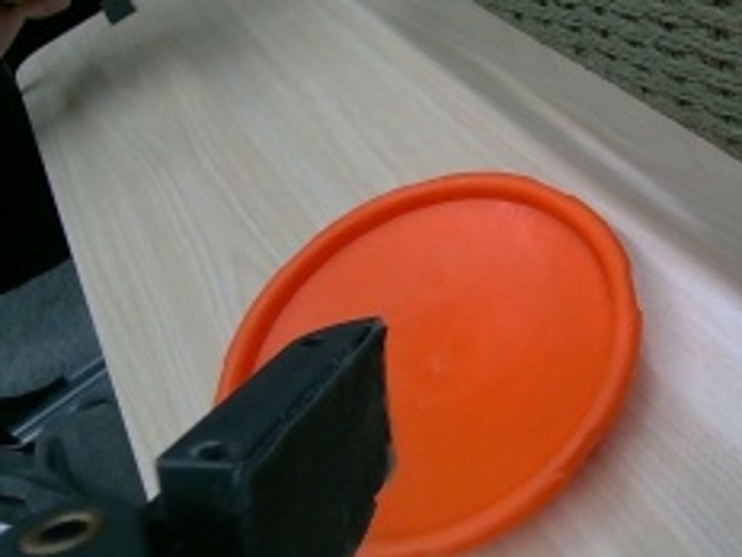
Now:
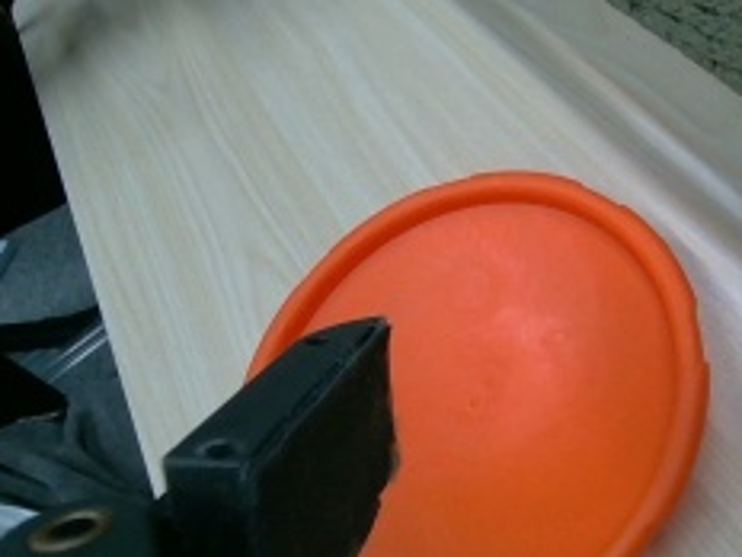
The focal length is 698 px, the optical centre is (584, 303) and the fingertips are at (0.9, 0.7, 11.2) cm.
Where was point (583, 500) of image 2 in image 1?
[533, 427]
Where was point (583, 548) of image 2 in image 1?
[532, 462]
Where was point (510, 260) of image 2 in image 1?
[470, 246]
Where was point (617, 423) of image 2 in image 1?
[562, 365]
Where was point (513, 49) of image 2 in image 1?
[476, 89]
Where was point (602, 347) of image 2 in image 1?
[550, 309]
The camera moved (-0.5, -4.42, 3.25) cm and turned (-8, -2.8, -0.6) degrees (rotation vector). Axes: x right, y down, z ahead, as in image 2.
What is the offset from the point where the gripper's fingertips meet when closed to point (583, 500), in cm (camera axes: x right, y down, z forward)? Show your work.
Same point in image 1: (533, 427)
Lens distortion: small
With the camera's turn undone = (533, 427) rotated by (8, 2.8, 0.6) degrees = (567, 328)
Disparity in y = 328 - 500 = -172 px
Pixels from centre = 328 - 303 = 25 px
Depth = (focal length · move down - pixels from centre · move ahead) / disparity = (698 · (-4.42) - 25 · 3.25) / (-172) = (-3085.16 - 81.25) / (-172) = -3166.41 / (-172) = 18.4 cm
Right of the camera = (x - centre x) · depth / focal length = (583 - 584) · 18.4 / 698 = 0.0 cm
Down from the camera = (y - centre y) · depth / focal length = (500 - 303) · 18.4 / 698 = 5.2 cm
From the fingertips = (right, down, depth) - fingertips = (0.0, 5.2, 18.4) - (0.9, 0.7, 11.2) = (-0.9, 4.5, 7.2) cm
Between the fingers? no
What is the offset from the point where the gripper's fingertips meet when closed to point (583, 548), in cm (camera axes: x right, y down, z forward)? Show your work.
Same point in image 1: (532, 462)
Lens distortion: small
With the camera's turn undone = (532, 462) rotated by (8, 2.8, 0.6) degrees = (566, 361)
Disparity in y = 361 - 548 = -187 px
Pixels from centre = 361 - 303 = 58 px
Depth = (focal length · move down - pixels from centre · move ahead) / disparity = (698 · (-4.42) - 58 · 3.25) / (-187) = (-3085.16 - 188.5) / (-187) = -3273.66 / (-187) = 17.5 cm
Right of the camera = (x - centre x) · depth / focal length = (583 - 584) · 17.5 / 698 = 0.0 cm
Down from the camera = (y - centre y) · depth / focal length = (548 - 303) · 17.5 / 698 = 6.1 cm
From the fingertips = (right, down, depth) - fingertips = (0.0, 6.1, 17.5) - (0.9, 0.7, 11.2) = (-0.9, 5.4, 6.3) cm
Between the fingers? no
